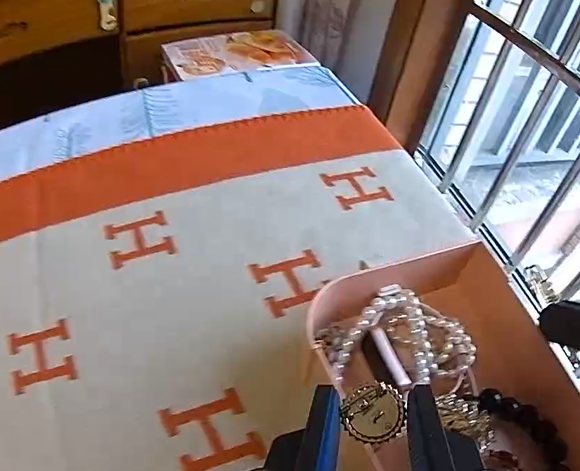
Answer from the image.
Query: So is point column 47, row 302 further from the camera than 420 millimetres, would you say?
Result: no
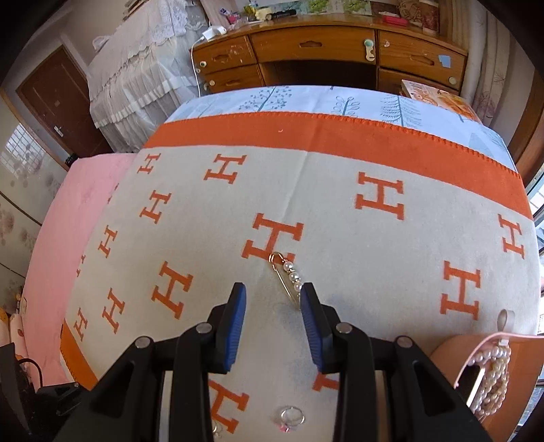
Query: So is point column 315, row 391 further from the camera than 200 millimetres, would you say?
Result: no
